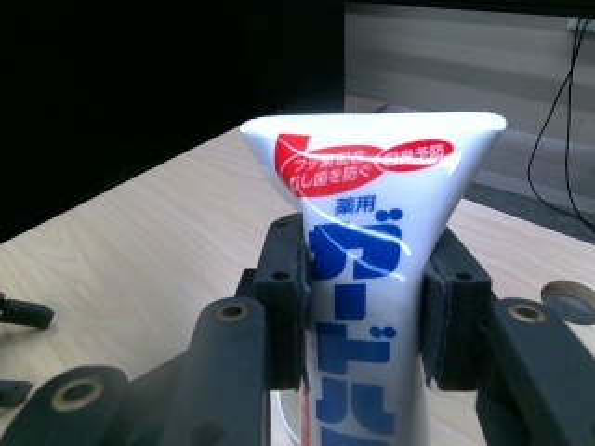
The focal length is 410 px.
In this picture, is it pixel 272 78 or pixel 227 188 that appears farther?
pixel 272 78

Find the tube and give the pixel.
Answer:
[372, 279]

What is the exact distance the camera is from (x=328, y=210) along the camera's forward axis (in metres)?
0.085

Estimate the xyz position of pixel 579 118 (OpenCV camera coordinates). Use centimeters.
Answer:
(86.6, -32.3, 118.8)

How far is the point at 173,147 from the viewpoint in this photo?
3.727 feet

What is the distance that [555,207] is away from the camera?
1400 mm

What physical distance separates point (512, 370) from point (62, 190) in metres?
1.082

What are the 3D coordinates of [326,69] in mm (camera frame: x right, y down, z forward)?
(106, -556, 1457)

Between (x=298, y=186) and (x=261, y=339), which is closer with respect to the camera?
(x=261, y=339)

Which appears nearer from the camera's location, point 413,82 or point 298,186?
point 298,186

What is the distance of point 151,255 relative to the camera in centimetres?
46.3

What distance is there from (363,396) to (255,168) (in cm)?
51.3

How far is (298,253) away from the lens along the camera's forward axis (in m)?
0.084

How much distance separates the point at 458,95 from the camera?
141.0 cm

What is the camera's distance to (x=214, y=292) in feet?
1.324

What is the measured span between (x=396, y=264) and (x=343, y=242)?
0.48 inches

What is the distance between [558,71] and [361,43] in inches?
27.86

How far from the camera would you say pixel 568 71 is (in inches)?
44.76
